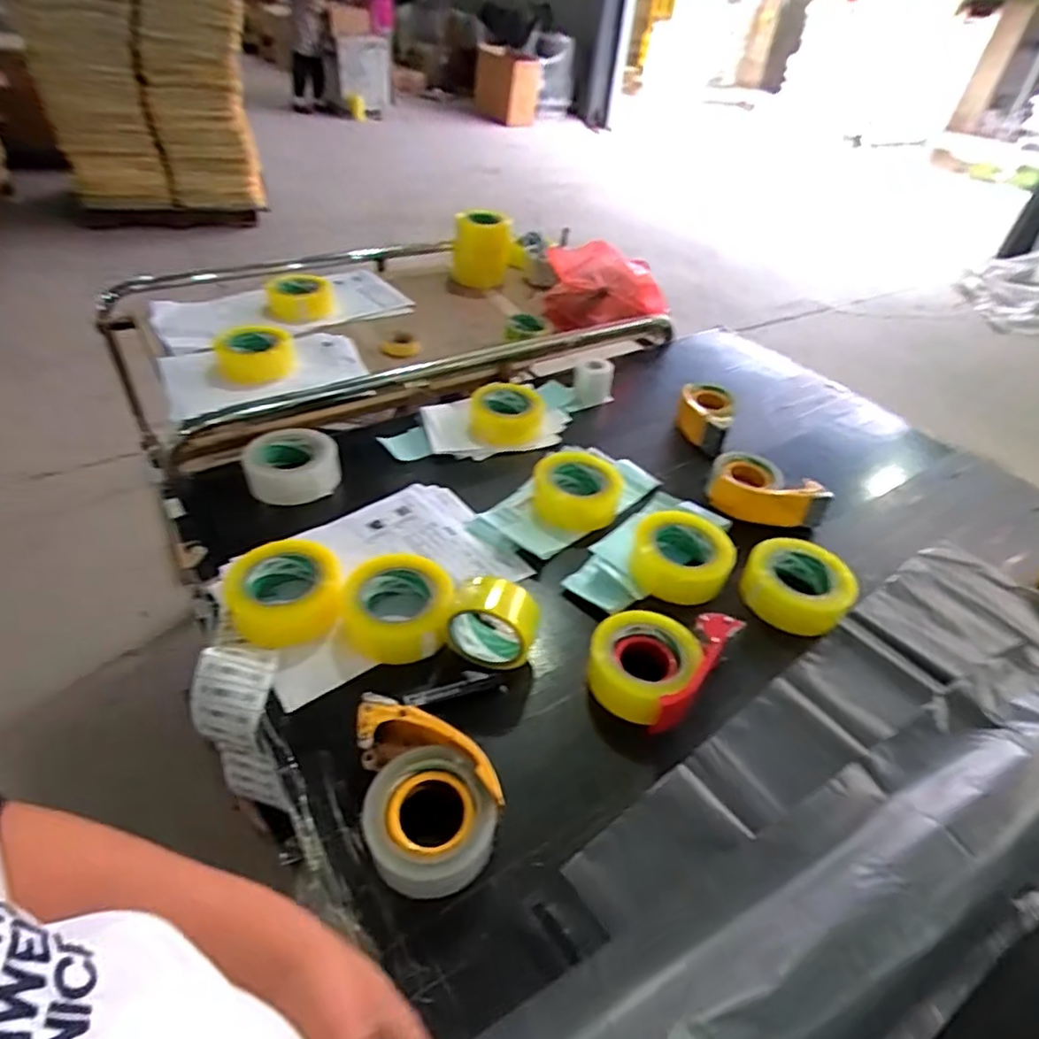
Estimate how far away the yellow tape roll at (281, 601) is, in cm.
72.6
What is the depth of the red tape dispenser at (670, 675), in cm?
70.0
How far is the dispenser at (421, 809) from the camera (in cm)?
56.2
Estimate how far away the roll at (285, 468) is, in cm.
89.2
